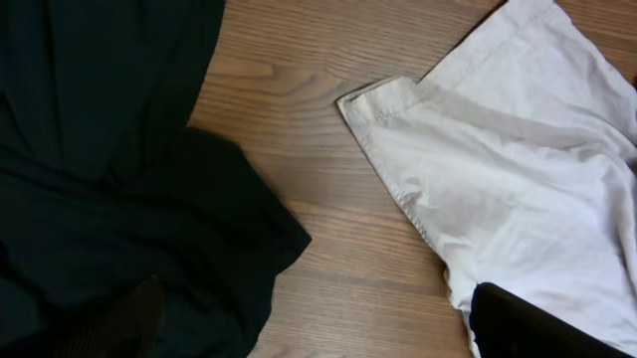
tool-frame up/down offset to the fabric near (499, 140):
down 36 mm
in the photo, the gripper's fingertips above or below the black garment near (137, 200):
below
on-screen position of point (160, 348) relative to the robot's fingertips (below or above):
below
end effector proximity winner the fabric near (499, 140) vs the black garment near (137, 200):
black garment
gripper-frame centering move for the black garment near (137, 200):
left 164 mm and down 72 mm
